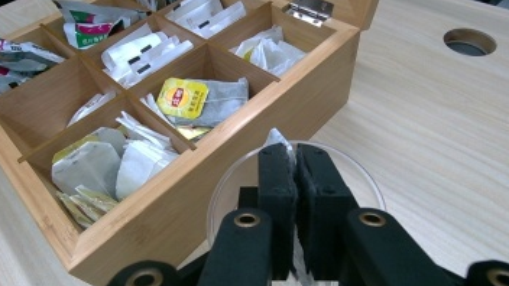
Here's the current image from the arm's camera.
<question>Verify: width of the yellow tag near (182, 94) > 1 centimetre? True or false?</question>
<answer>true</answer>
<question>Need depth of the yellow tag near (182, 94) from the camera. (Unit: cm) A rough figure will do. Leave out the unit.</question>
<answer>21</answer>
